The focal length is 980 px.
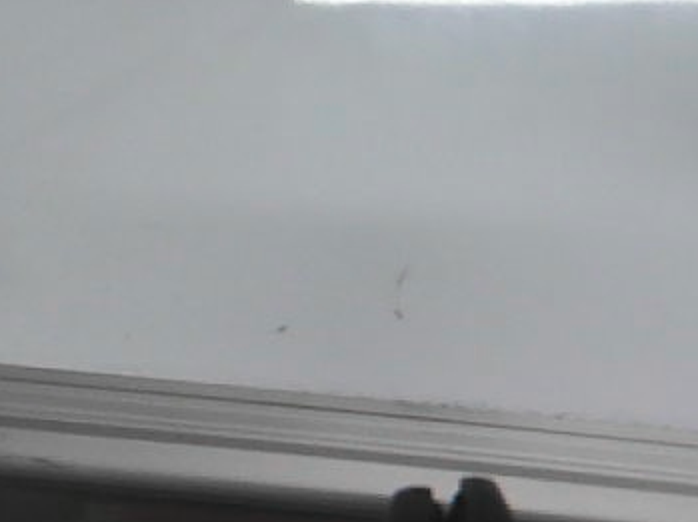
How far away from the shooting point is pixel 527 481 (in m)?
0.175

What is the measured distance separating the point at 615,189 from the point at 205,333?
0.278 feet

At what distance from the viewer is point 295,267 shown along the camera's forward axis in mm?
193

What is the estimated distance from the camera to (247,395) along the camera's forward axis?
187 mm

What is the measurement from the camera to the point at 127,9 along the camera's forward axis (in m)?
0.208

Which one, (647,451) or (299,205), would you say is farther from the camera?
(299,205)

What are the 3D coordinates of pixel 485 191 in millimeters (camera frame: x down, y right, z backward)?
(-14, 27, -192)

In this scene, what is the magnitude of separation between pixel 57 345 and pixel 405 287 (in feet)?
0.221

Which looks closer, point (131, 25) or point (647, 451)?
point (647, 451)

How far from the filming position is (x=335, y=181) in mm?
196

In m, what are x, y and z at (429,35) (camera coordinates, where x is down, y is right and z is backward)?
(-0.046, 0.016, -0.200)

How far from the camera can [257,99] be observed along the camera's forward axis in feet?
0.660

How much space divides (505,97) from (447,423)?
0.217 ft

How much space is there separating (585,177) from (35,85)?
0.367 ft

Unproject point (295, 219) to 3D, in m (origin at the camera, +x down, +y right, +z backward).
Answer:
(-0.008, -0.011, -0.195)

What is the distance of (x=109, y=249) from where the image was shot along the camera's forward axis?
19.8 centimetres

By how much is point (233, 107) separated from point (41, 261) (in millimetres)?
48

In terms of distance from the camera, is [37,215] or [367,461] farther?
[37,215]

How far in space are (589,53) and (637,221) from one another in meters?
0.036

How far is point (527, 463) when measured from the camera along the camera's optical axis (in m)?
0.177

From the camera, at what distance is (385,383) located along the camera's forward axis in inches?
7.27
